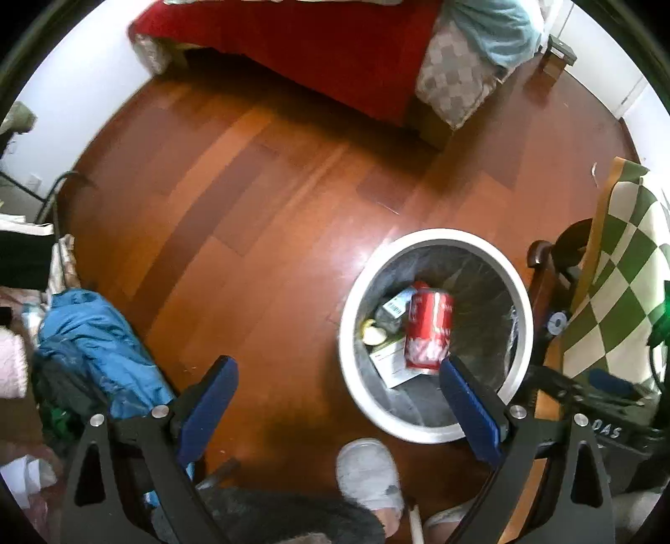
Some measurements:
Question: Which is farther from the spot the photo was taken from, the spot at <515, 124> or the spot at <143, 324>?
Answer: spot at <515, 124>

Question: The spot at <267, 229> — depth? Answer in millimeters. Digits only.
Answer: 590

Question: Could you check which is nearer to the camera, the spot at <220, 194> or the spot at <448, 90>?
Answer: spot at <448, 90>

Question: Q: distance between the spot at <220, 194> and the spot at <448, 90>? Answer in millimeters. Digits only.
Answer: 610

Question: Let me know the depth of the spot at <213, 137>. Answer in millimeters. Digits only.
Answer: 669

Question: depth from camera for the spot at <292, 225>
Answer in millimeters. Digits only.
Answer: 588

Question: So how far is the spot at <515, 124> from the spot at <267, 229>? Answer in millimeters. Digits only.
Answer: 972

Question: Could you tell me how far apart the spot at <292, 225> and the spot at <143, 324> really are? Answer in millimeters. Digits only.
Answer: 494

